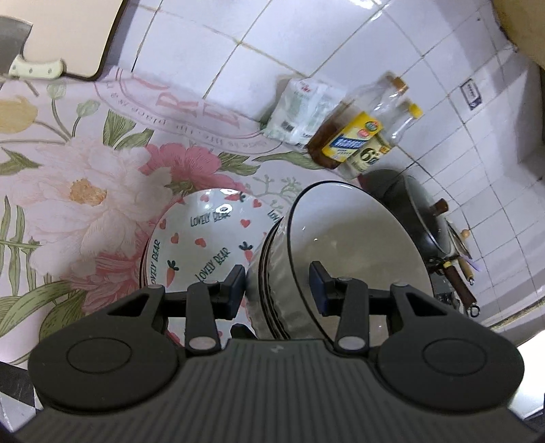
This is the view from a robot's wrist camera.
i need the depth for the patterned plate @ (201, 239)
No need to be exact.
~28 centimetres

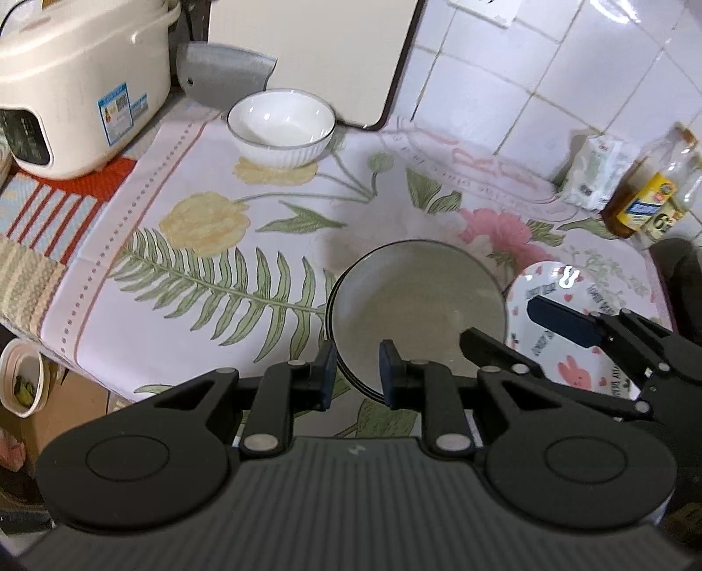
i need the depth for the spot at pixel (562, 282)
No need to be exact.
~32 centimetres

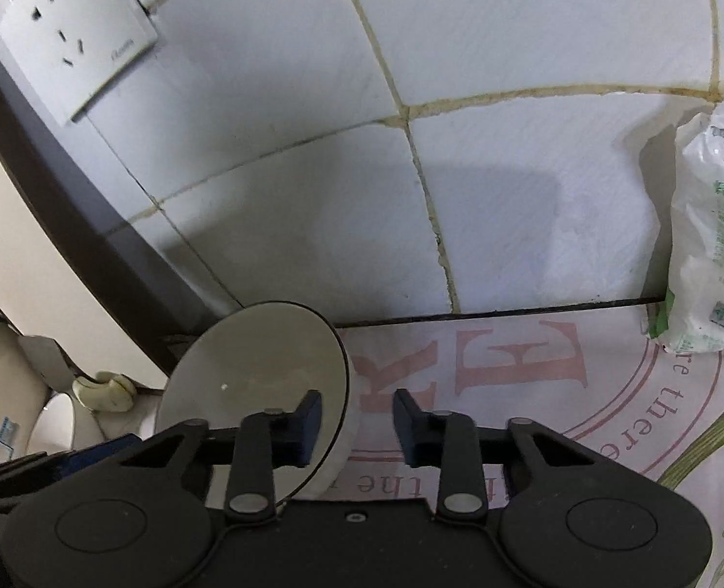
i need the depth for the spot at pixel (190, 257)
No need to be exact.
~24 centimetres

